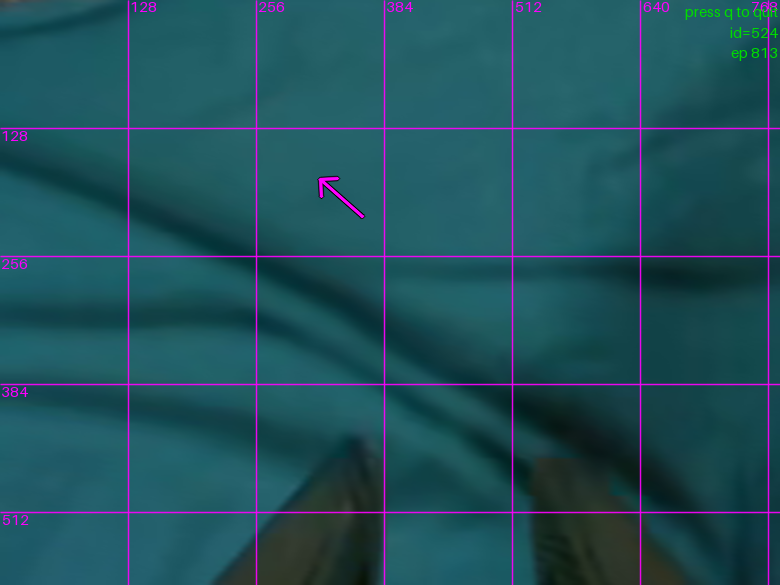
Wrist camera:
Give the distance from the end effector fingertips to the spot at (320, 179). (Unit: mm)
about 237 mm
